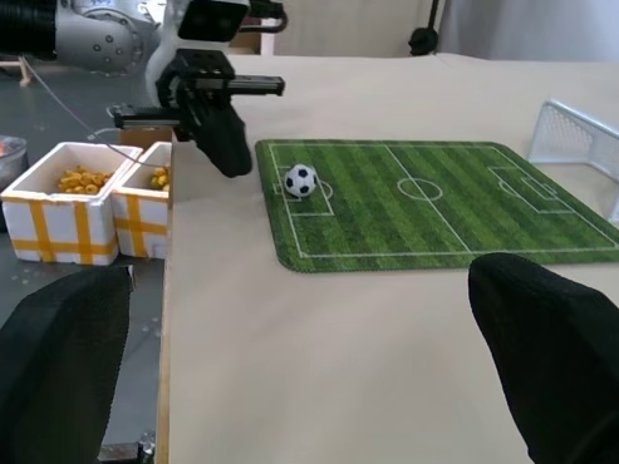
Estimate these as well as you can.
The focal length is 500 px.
(1) The spot at pixel (531, 386) further away than the spot at pixel (455, 230)?
Solution: No.
(2) I'd like to know the distance between the spot at pixel (455, 230) and the spot at pixel (281, 356). Report lengths in inches. Number only.
Solution: 6.4
(3) Is the spot at pixel (480, 138) further back in the scene than the spot at pixel (83, 251)?
Solution: No.
(4) How far is the spot at pixel (386, 174) from me, looking through this camera, in inches? Number only.
Solution: 15.7
(5) How far apart are the spot at pixel (480, 138) and the spot at pixel (83, 251) in real space, point to point, in inches? Number only.
Solution: 51.6
(6) i need the depth for the spot at pixel (244, 139)
Report lengths in inches. Number only.
Solution: 13.6
(7) Quick one: depth of the spot at pixel (281, 356), in inches? Number only.
Solution: 8.7
(8) The spot at pixel (386, 174) to the spot at pixel (244, 139), how far, in inches? Number only.
Solution: 4.7
